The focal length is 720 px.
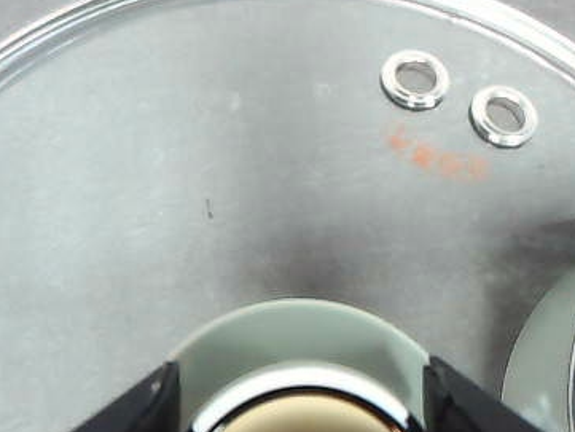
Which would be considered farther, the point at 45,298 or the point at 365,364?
the point at 45,298

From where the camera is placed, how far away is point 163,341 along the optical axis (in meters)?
0.480

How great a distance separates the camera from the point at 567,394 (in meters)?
0.325

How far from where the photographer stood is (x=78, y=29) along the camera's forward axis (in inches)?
7.27

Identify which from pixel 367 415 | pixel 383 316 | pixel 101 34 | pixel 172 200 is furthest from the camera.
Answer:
pixel 172 200

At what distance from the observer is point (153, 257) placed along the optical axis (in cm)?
50.1

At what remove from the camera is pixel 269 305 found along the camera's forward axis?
0.131 metres

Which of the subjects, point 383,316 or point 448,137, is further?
point 448,137

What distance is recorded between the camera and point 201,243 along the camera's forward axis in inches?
19.82

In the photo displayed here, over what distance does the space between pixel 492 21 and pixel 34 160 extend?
406 millimetres

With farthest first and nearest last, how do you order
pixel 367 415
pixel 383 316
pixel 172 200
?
pixel 172 200 → pixel 383 316 → pixel 367 415

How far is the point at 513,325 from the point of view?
1.550 feet

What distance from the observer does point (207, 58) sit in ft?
1.764

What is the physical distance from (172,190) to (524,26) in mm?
356

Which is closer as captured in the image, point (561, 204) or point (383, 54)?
point (561, 204)

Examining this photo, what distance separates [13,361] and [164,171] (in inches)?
6.42

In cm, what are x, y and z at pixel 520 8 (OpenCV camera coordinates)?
(17.9, -15.9, 55.9)

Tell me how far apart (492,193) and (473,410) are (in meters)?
0.420

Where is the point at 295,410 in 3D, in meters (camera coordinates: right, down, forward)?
(0.001, 0.028, 0.105)

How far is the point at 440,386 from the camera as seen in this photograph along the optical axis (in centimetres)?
11.5

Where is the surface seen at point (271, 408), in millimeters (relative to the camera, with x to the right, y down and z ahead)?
(-2, 28, 105)

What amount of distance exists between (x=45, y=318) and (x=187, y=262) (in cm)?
10.1

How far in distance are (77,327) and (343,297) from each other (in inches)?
7.06
